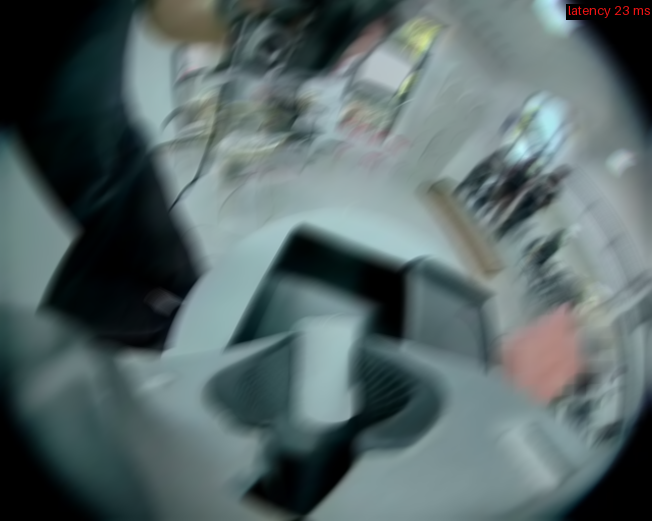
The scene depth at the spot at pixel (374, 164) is 1.91 m.
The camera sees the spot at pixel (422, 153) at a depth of 1.84 m.
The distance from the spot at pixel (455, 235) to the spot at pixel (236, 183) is 2.76 m.
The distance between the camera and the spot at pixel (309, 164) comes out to 1.66 m.
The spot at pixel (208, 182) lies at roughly 1.21 m from the camera.
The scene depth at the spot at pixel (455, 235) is 1.79 m.
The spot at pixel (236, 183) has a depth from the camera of 1.27 m.
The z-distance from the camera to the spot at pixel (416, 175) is 2.16 m.
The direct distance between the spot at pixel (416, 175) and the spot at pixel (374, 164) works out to 0.86 m.
